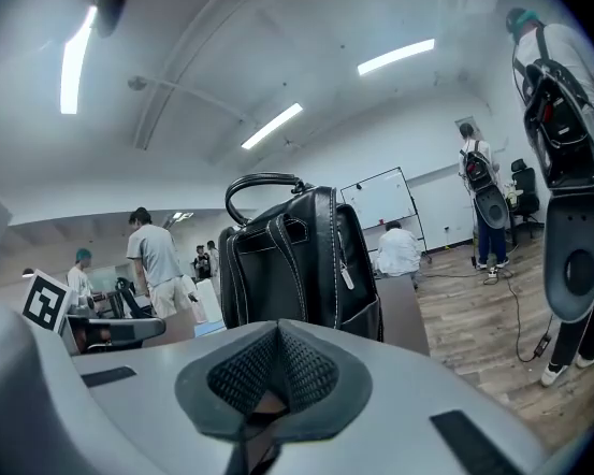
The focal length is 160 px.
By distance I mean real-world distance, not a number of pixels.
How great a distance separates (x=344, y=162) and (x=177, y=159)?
11.445 feet

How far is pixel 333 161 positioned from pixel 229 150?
2328 millimetres

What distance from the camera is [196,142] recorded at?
104.83 inches

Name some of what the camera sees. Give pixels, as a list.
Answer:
- black leather backpack (299,264)

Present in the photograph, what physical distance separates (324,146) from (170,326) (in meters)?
3.951

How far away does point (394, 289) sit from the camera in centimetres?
49.6

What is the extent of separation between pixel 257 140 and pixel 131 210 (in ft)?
8.062

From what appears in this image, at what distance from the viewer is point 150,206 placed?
2.177 metres

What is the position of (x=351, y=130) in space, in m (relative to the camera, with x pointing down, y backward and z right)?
(-2.276, -3.068, 1.203)

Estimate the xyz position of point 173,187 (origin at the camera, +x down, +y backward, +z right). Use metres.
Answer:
(-0.990, -2.570, -2.376)

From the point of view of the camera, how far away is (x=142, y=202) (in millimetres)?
2049

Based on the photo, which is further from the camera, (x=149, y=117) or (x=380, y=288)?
(x=149, y=117)

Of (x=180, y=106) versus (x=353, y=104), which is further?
(x=353, y=104)

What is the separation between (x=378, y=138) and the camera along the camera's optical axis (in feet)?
9.375

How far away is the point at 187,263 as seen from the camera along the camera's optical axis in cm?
494.6

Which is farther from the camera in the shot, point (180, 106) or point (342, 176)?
point (342, 176)

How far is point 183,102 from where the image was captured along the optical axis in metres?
1.720

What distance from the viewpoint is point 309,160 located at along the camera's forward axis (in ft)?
11.834
